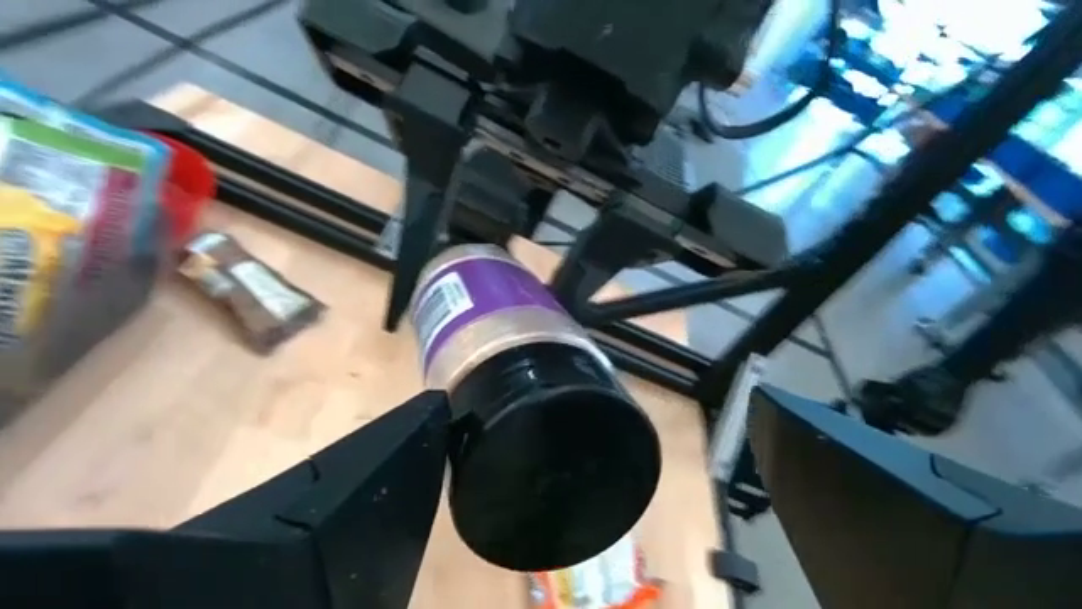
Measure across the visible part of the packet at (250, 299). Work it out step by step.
Physical size ≈ 12.0 cm
Edge pixels: (184, 251), (296, 333)
Size in the image = √((296 − 184)² + (333 − 251)²) = 139 px
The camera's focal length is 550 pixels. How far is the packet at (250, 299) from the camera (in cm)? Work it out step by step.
Depth = focal length × physical size ÷ size in the image = 550 × 12.0 ÷ 139 = 47.5 cm
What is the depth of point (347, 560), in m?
0.065
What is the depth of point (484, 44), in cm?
17.7
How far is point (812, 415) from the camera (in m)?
0.089
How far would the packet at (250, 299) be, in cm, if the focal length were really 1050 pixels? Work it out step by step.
Depth = focal length × physical size ÷ size in the image = 1050 × 12.0 ÷ 139 = 90.6 cm
